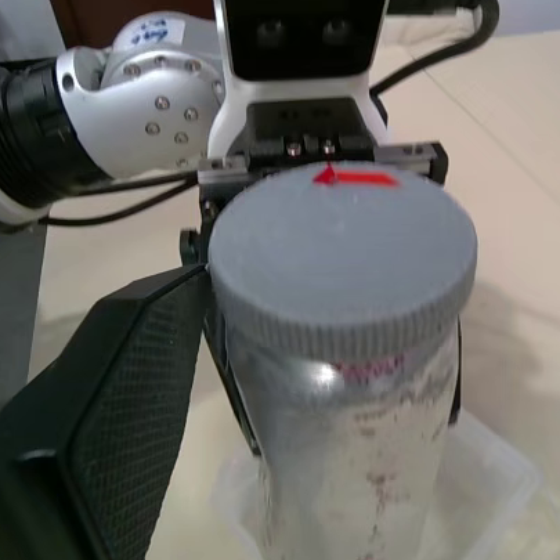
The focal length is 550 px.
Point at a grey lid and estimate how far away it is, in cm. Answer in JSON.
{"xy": [343, 271], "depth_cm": 8.8}
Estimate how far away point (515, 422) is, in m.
0.30
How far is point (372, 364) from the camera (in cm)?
8.7
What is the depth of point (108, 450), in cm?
6.2
